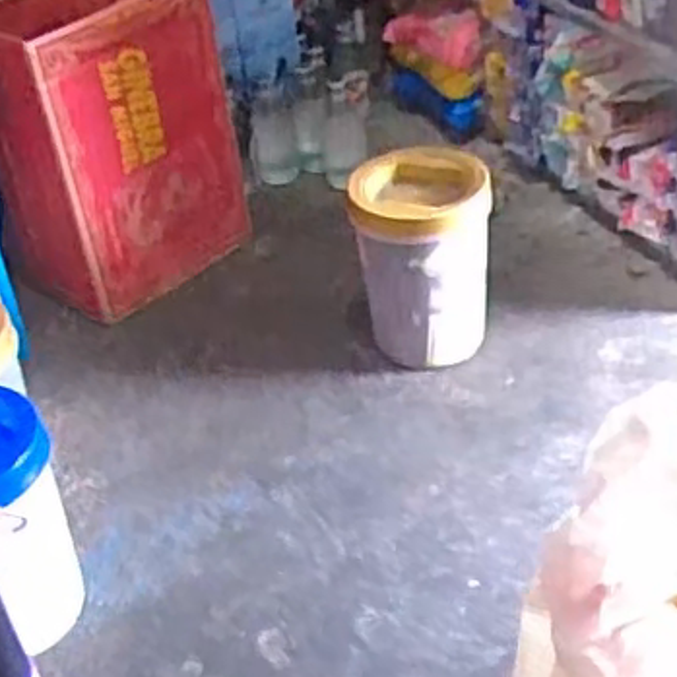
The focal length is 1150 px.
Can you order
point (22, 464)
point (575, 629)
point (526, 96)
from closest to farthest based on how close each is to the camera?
1. point (575, 629)
2. point (22, 464)
3. point (526, 96)

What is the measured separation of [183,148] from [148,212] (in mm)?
100

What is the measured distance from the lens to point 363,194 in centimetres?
137.2

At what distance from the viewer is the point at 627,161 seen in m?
1.584

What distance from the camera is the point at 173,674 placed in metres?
1.132

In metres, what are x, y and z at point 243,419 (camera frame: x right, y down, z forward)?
(-0.118, 0.101, 1.424)

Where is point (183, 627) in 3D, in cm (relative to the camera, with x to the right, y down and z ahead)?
(-15.9, 29.7, 117.5)

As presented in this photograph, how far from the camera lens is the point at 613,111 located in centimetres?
158.1

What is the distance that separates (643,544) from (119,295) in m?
1.268

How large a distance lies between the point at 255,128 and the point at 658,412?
145.1cm

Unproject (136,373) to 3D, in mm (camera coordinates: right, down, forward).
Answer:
(-260, 45, 1484)

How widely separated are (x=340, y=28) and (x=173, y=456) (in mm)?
948

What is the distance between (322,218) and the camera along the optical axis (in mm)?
1998

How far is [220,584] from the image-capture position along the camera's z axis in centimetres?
122.4

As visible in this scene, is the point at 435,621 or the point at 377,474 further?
the point at 377,474

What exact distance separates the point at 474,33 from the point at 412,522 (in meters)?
0.905

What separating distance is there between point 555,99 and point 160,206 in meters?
0.597

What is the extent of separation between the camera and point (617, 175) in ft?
5.290

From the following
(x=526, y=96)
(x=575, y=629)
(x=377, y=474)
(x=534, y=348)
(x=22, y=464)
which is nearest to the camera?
(x=575, y=629)

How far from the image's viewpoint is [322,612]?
1186mm

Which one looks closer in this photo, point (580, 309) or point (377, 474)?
point (377, 474)

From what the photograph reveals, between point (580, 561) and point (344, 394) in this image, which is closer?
point (580, 561)

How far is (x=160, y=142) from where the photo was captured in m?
1.548
